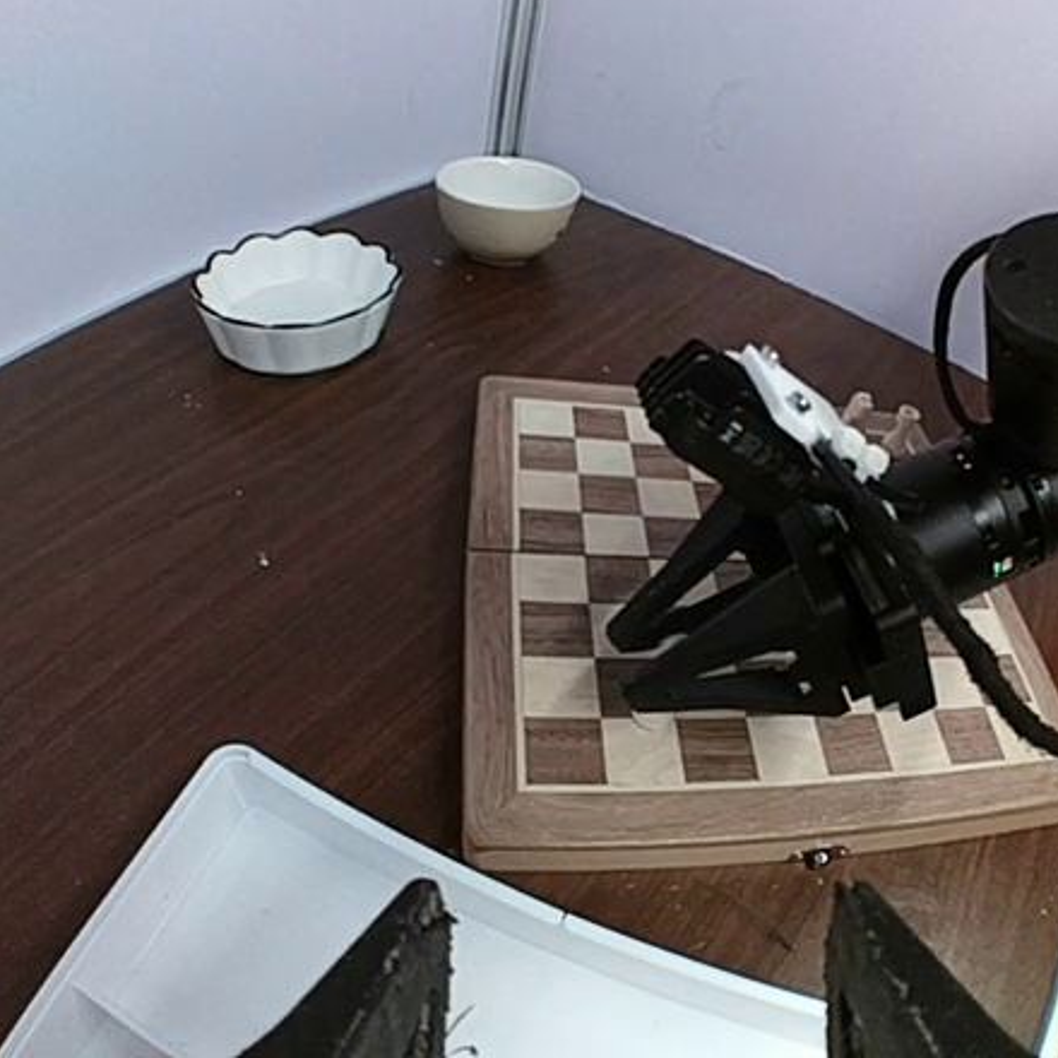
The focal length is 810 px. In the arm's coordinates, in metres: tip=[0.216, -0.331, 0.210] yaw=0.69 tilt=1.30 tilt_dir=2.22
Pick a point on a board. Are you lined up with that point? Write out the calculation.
Board: at (580, 782)
Spot straight below the gripper: below the picture
Error right in the picture ~ 0.005 m
Error up in the picture ~ 0.119 m
Picture right, in the arm's axes = (cos(yaw), sin(yaw)) = (cos(0.69), sin(0.69)) = (0.771, 0.637)
Picture up, in the arm's axes = (-sin(yaw), cos(yaw)) = (-0.637, 0.771)
Move = error right * picture right + error up * picture up = 0.005 * (0.771, 0.637) + 0.119 * (-0.637, 0.771) = (-0.072, 0.095) m
New position = tip + move = (0.216, -0.331) + (-0.072, 0.095) = (0.144, -0.236) m
Length of the move = sqrt((-0.072)**2 + 0.095**2) = 0.119 m
Lined up (within 0.02 m)? 0.119 >= 0.02, so no
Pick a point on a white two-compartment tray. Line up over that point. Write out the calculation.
White two-compartment tray: at (260, 876)
Spot straight below the gripper: below the picture
Error right in the picture ~ -0.110 m
Error up in the picture ~ 0.068 m
Picture right, in the arm's axes = (cos(yaw), sin(yaw)) = (cos(0.69), sin(0.69)) = (0.771, 0.637)
Picture up, in the arm's axes = (-sin(yaw), cos(yaw)) = (-0.637, 0.771)
Move = error right * picture right + error up * picture up = -0.110 * (0.771, 0.637) + 0.068 * (-0.637, 0.771) = (-0.128, -0.018) m
New position = tip + move = (0.216, -0.331) + (-0.128, -0.018) = (0.088, -0.349) m
Length of the move = sqrt((-0.128)**2 + (-0.018)**2) = 0.129 m
Lined up before the move (within 0.02 m)? 0.129 >= 0.02, so no
